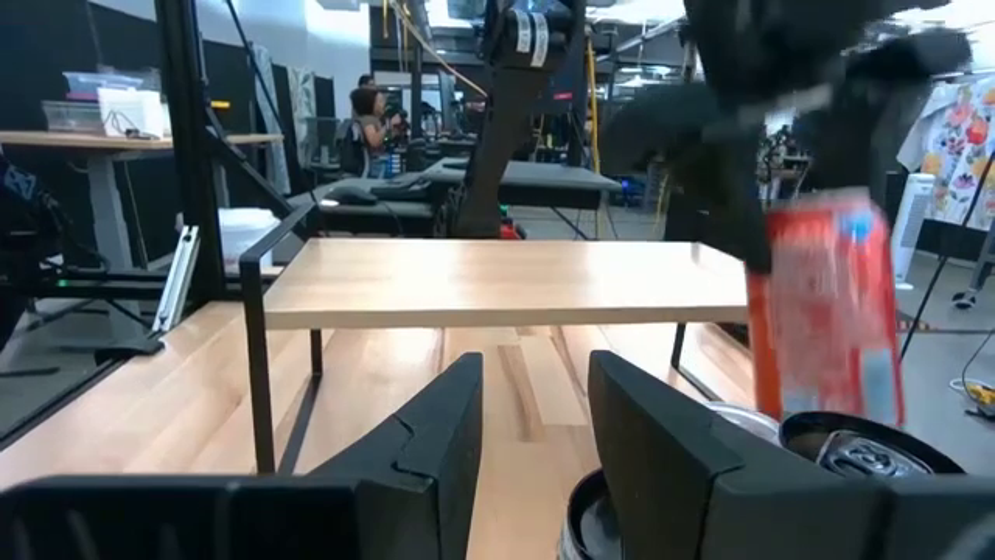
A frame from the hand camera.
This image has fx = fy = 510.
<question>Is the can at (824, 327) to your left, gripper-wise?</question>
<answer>no</answer>
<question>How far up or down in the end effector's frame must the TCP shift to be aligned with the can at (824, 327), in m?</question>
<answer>down 0.054 metres</answer>
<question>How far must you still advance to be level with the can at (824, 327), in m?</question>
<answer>0.132 metres</answer>
